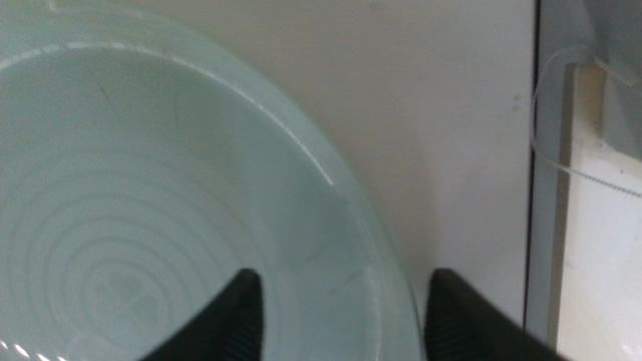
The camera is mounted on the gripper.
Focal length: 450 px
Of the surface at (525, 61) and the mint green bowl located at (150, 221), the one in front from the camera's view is the surface at (525, 61).
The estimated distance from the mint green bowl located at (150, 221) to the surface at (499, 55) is 12 centimeters.
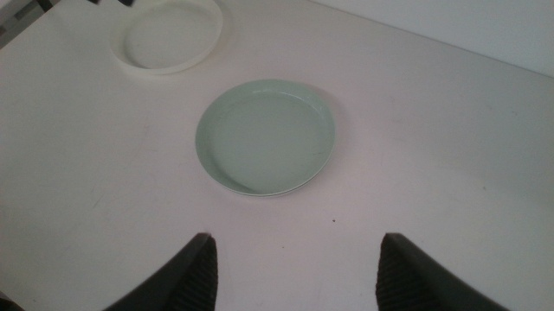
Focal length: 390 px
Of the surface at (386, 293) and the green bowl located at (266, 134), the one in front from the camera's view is the surface at (386, 293).
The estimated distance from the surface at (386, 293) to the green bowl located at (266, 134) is 43 centimeters.
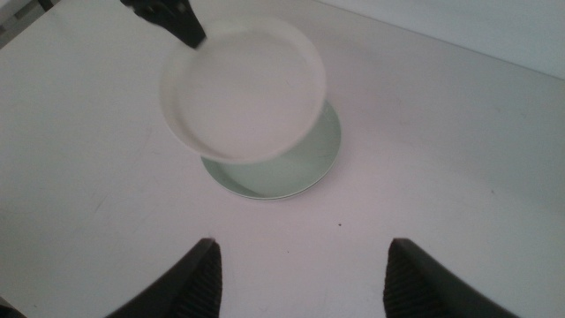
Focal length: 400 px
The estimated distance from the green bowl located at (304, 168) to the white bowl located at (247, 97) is 12 centimeters.
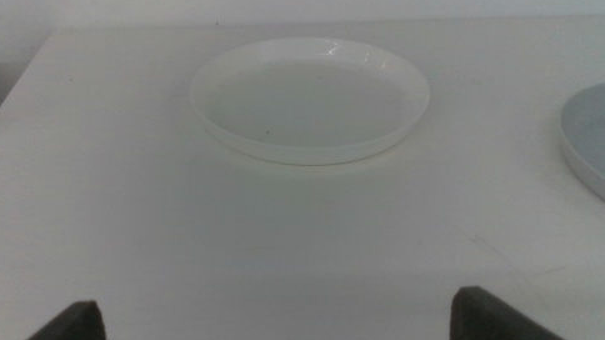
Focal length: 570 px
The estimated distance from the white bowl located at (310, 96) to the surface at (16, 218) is 24 centimeters.
